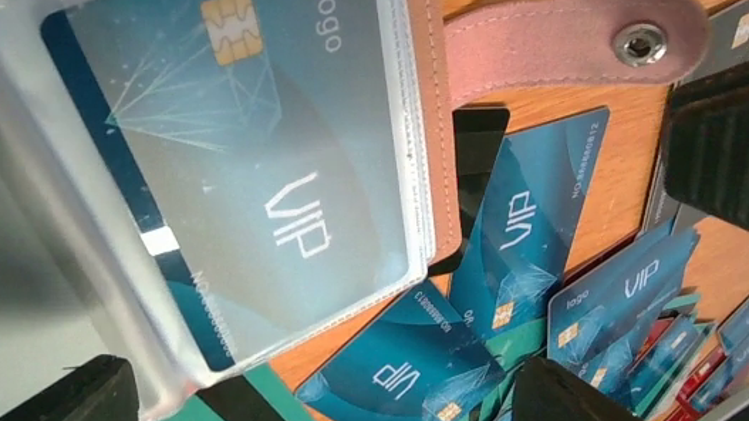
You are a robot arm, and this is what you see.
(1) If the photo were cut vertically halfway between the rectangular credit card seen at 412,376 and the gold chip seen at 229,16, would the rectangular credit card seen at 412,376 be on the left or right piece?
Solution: Right
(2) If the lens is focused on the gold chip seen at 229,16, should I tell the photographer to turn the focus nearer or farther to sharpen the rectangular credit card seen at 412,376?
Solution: Farther
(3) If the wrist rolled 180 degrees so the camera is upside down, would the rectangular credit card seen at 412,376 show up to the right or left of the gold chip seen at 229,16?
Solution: Left
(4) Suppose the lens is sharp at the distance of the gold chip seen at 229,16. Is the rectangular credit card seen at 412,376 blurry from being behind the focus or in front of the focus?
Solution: Behind the focus
